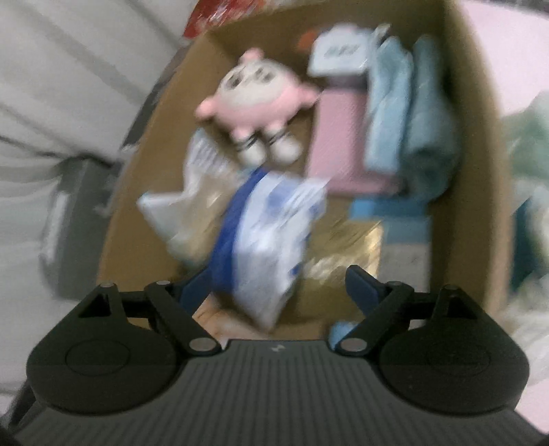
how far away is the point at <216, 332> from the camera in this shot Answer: Approx. 21.9 cm.
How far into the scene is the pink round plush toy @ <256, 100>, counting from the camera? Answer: Approx. 25.3 cm.
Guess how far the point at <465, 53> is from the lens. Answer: Approx. 12.4 cm.
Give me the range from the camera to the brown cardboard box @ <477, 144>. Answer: Approx. 12.2 cm.
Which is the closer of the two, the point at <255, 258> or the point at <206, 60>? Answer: The point at <255, 258>.
